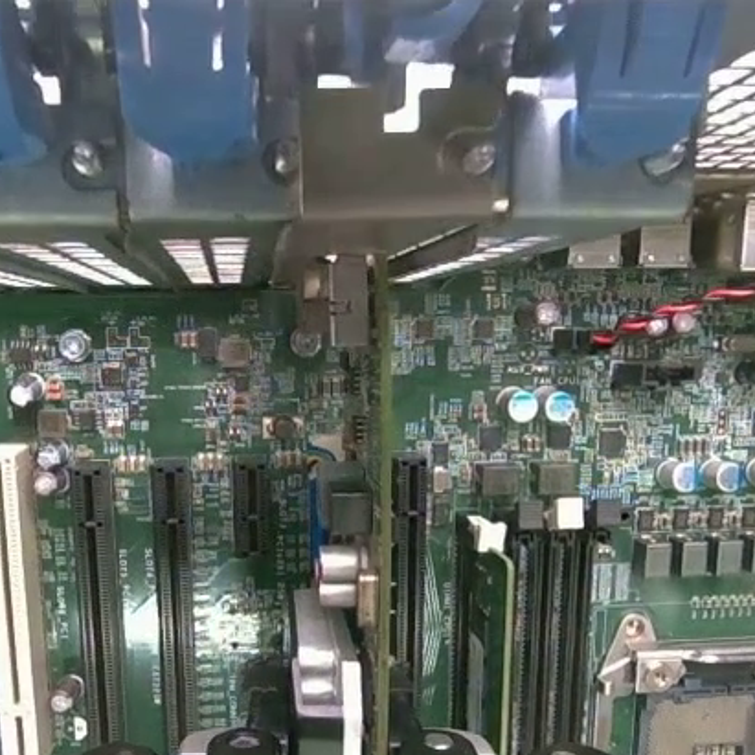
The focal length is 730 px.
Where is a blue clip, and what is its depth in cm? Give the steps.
Location: (180, 76)
Opposite edges: (120, 82), (252, 82)
Apparent size = 252 − 120 = 132 px
Real size ≈ 1.1 cm
Depth = focal length × real size ÷ apparent size = 730 × 1.1 ÷ 132 = 6.1 cm
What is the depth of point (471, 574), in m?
0.189
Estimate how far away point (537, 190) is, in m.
0.077
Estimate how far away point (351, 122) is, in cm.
7.5
